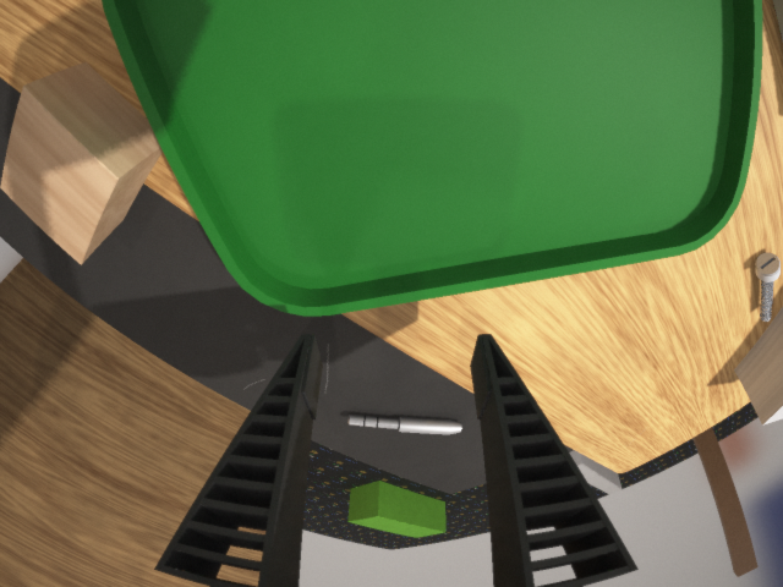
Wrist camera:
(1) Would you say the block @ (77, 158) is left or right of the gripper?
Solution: Left, that's it.
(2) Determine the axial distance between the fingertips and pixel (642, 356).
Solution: Still 25 mm.
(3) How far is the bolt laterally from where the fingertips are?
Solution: Just about 180 mm right.
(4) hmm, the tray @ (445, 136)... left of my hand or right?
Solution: Right, that's it.
